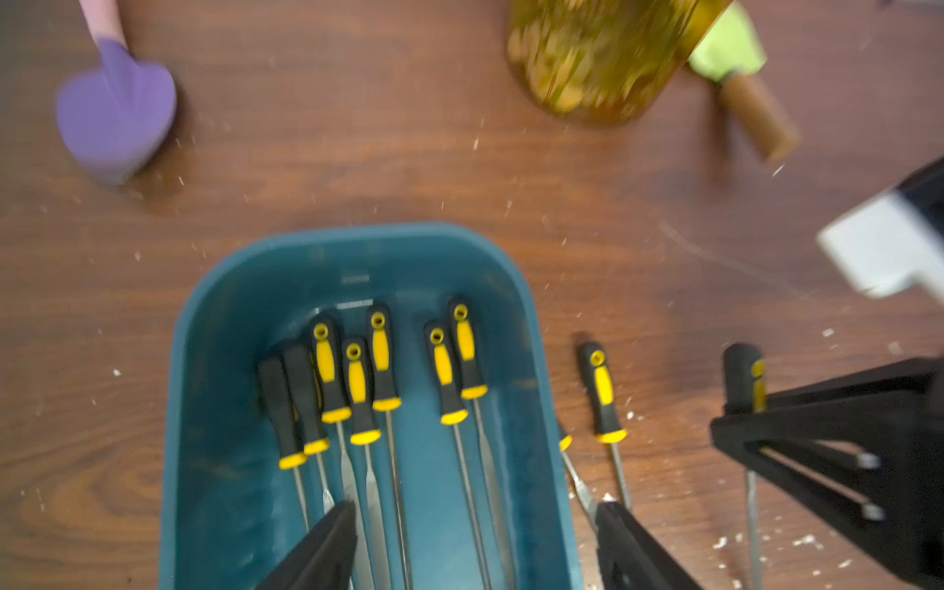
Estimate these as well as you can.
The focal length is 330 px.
How much space is there between your fingertips and the purple trowel at (116, 105)? 13.2 in
How much space is there between your fingertips and the dark teal storage box at (231, 519)? 5.4 in
